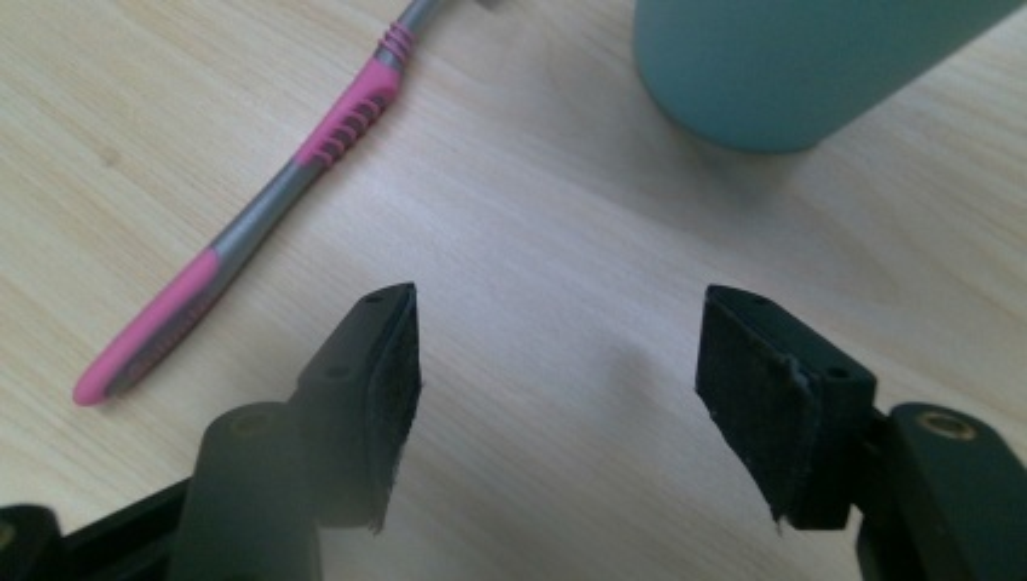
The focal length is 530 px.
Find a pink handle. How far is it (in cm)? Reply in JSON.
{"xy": [158, 328], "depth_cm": 13.5}
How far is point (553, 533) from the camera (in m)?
0.13
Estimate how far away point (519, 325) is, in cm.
14.0
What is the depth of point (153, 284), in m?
0.14
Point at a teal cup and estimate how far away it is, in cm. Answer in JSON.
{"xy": [764, 71], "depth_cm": 11.4}
